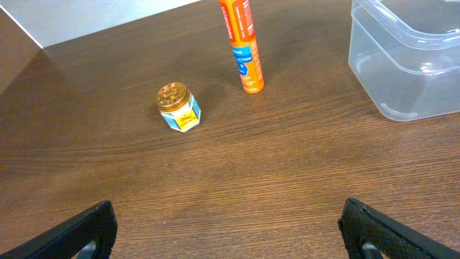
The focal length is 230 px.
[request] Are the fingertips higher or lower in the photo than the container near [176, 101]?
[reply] lower
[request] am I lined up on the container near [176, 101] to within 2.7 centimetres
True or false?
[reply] false
